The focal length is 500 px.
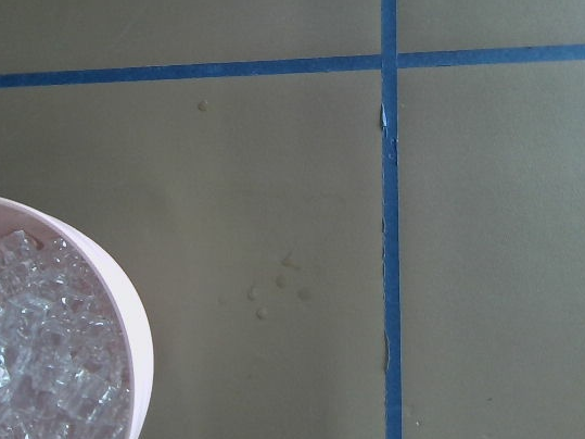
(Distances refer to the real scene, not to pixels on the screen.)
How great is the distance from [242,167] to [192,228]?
5.5 centimetres

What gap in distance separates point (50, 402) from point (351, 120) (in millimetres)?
263

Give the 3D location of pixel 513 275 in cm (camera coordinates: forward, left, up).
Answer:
(32.7, -14.3, -3.6)

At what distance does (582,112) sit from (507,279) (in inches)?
4.66

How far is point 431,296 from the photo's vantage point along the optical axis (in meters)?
0.333

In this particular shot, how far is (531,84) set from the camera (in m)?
0.328

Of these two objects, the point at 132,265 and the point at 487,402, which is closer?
the point at 487,402

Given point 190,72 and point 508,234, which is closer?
point 508,234

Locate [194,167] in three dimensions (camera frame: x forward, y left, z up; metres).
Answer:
(0.353, 0.069, 0.036)

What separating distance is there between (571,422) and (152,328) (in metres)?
0.281

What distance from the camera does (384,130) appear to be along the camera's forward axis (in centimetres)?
33.8

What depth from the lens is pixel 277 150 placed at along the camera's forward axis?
1.136ft

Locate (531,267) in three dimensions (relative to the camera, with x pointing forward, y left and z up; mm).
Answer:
(326, -154, -31)

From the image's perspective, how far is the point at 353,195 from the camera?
0.340 m

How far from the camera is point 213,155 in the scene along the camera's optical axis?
352mm

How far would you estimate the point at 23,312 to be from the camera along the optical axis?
310 millimetres

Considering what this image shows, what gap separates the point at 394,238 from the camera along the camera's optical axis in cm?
33.6

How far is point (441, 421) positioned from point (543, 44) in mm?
255

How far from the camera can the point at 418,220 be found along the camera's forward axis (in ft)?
1.098

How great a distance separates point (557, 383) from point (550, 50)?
0.214 meters

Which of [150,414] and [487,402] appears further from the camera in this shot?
[150,414]
